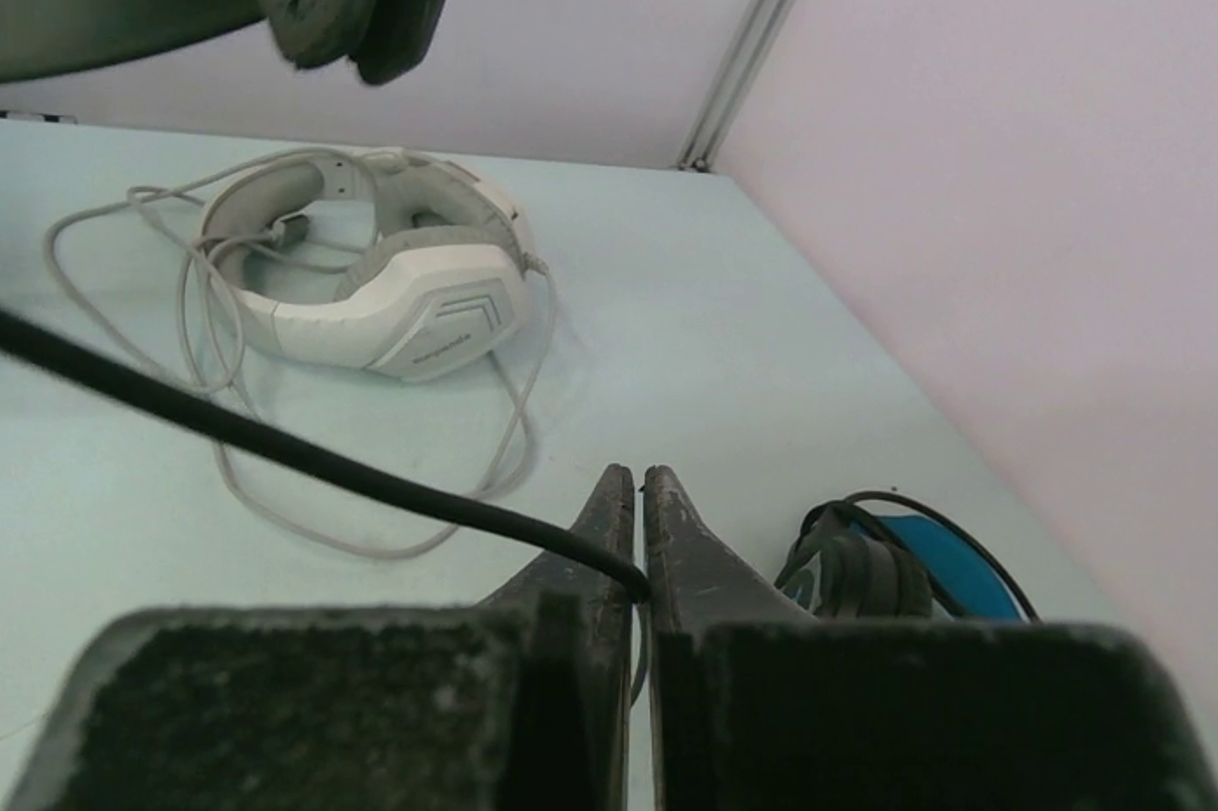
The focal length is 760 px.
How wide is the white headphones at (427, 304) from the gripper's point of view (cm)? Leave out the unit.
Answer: 20.0
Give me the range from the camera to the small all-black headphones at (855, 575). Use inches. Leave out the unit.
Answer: 15.3
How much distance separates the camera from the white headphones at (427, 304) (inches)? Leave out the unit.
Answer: 16.9
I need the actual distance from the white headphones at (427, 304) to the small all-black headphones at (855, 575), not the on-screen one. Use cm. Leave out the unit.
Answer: 27.7
